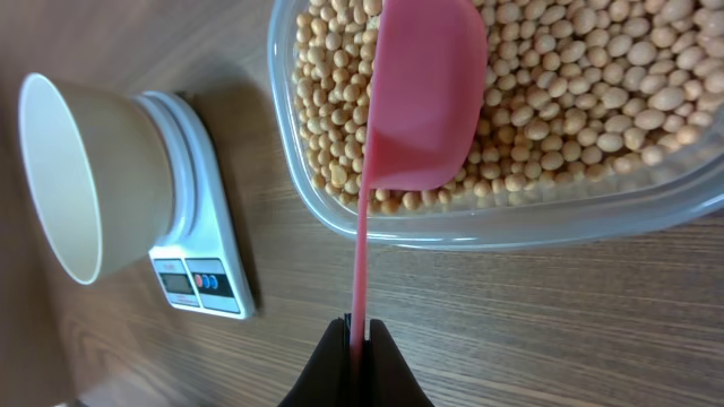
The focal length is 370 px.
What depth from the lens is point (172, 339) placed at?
470mm

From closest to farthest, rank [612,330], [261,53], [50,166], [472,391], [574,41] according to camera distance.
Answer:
[574,41], [612,330], [472,391], [261,53], [50,166]

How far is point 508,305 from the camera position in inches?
7.56

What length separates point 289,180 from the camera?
27.6 centimetres

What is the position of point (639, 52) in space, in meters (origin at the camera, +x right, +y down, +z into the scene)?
(0.088, -0.047, 0.114)

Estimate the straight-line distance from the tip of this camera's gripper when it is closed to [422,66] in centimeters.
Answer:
8.2

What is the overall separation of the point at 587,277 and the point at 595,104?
8.4cm

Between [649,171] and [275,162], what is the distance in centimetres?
23.1

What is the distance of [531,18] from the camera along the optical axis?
0.424 feet

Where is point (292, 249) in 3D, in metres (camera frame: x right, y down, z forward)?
(-0.052, 0.036, 0.289)

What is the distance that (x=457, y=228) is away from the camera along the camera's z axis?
130 millimetres

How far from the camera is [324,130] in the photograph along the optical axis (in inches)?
6.08

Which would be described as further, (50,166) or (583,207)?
(50,166)

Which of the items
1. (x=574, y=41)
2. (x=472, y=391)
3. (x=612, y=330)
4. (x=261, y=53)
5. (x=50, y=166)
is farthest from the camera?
(x=50, y=166)

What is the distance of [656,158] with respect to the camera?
111 mm

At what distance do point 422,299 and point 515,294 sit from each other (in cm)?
5.6

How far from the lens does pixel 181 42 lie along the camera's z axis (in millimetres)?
327

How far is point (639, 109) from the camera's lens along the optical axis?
0.382 ft

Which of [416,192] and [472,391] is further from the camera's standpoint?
[472,391]

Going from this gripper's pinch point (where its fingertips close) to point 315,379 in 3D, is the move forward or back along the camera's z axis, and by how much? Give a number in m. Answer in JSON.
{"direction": "back", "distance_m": 0.032}

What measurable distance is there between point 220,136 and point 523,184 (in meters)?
0.264

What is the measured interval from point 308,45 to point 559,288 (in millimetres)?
161

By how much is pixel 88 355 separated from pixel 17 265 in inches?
11.94

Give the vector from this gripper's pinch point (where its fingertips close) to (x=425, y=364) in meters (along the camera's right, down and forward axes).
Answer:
(0.043, 0.068, 0.137)

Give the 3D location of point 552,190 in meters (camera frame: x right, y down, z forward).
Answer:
(0.065, -0.004, 0.122)

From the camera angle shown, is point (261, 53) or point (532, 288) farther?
point (261, 53)

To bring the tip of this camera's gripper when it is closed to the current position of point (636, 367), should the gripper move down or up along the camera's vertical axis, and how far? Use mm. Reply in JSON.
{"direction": "down", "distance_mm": 39}
